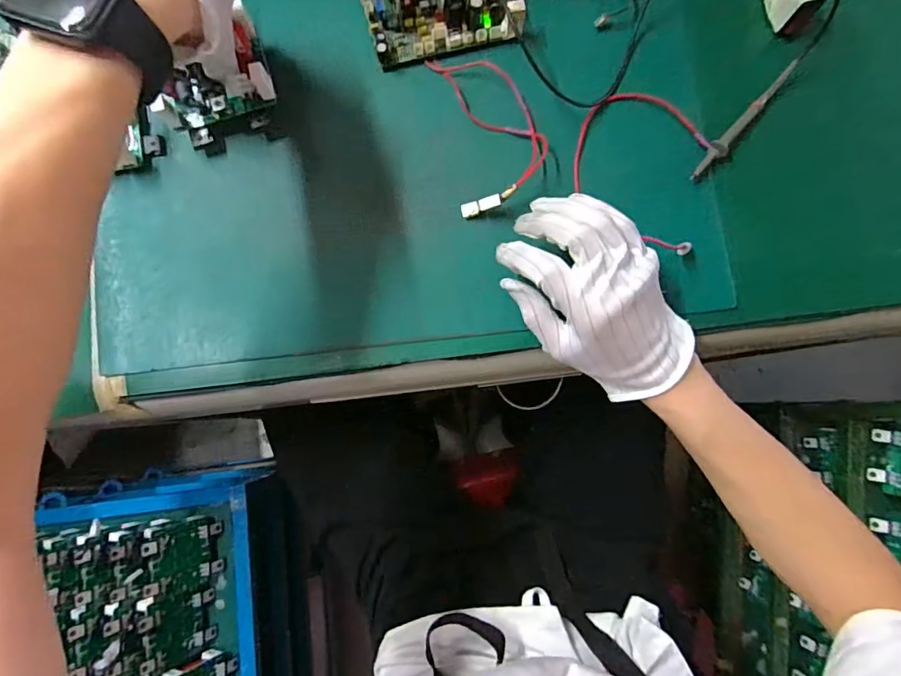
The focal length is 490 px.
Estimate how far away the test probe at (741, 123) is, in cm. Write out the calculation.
Endpoints: (797, 66), (692, 172)
Real span ≈ 12.2 cm
Span in the image = √((797 - 692)² + (172 - 66)²) = 149 px
Depth = focal length × real span / span in the image = 490 × 12.2 / 149 = 40.1 cm
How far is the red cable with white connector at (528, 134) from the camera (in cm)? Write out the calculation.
Endpoints: (434, 61), (473, 218)
Real span ≈ 13.0 cm
Span in the image = √((473 - 434)² + (218 - 61)²) = 162 px
Depth = focal length × real span / span in the image = 490 × 13.0 / 162 = 39.3 cm
